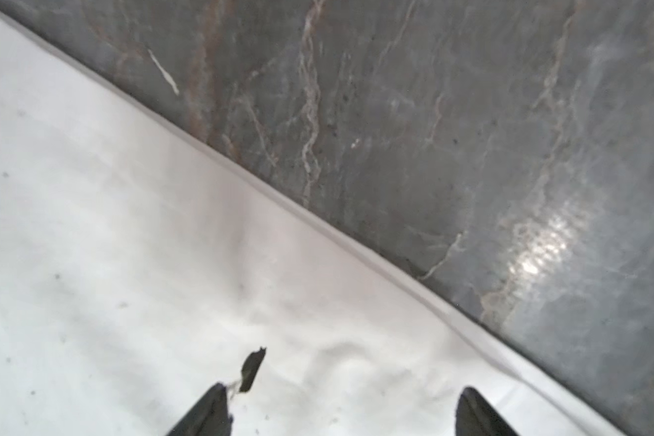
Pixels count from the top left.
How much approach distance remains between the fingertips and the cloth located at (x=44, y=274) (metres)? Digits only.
0.050
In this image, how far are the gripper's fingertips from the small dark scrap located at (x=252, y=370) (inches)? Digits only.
2.0
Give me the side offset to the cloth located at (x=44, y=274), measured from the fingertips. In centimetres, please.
12.2 left
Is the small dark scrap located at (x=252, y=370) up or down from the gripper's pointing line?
down
